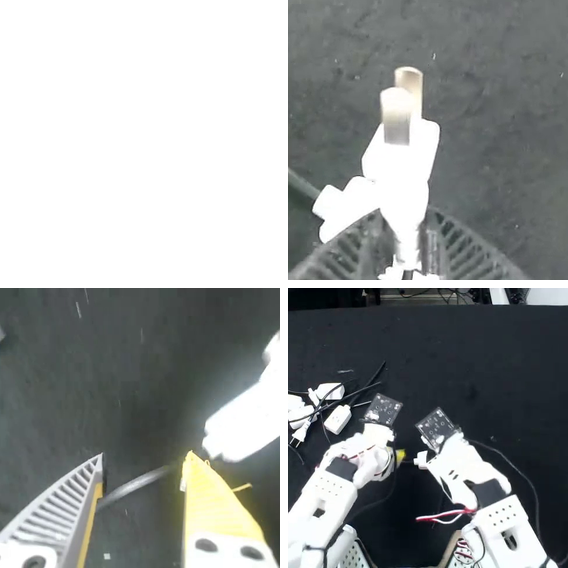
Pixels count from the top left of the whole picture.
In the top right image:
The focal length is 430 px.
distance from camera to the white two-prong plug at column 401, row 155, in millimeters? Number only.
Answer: 97
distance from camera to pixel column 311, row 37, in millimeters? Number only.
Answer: 194
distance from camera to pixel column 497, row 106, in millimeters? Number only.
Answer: 200
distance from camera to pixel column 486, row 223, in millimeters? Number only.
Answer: 185
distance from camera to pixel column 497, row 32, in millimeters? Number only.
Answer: 210
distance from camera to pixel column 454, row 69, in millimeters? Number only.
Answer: 201
